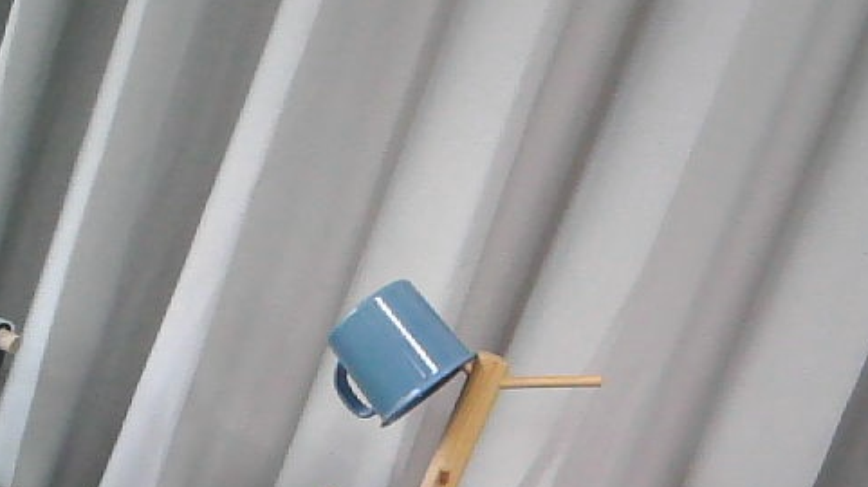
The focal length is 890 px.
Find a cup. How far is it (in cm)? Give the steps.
Location: (396, 347)
Endpoints: (352, 312), (424, 397)
Span in pixels = √((424 - 352)² + (397 - 312)²) = 111 px
Actual span ≈ 6.8 cm
Depth = focal length × actual span / span in pixels = 890 × 6.8 / 111 = 54.5 cm
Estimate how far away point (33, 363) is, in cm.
72.2
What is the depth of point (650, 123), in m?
0.669
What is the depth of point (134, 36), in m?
0.665
